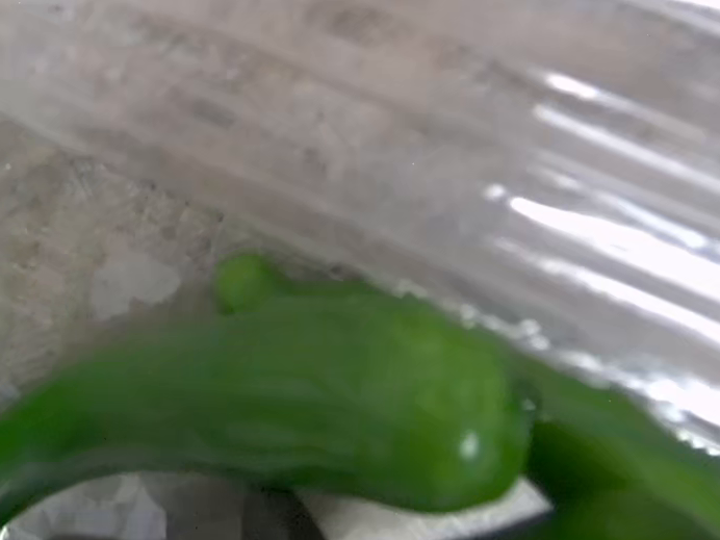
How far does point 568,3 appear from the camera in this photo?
0.364ft

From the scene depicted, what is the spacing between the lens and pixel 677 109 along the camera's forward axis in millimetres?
116

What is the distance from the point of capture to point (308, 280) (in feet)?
0.382

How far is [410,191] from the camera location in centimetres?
11.5

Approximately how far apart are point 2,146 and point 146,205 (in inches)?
1.04

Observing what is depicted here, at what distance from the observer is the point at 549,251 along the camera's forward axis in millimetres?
119

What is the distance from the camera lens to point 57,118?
0.105 meters

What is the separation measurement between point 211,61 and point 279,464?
5.5 cm

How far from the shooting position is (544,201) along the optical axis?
11.7 cm

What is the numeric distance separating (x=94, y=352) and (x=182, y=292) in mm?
18

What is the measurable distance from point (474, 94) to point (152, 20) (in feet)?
0.163

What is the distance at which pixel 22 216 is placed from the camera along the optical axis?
0.109 m

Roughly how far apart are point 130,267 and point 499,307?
56mm

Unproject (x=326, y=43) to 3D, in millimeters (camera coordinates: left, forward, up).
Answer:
(5, 108, 32)

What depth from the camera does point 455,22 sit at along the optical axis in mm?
110

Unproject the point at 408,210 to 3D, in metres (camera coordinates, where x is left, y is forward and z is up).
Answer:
(-0.006, 0.116, 0.009)

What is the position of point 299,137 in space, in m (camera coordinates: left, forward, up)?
(0.009, 0.111, 0.019)
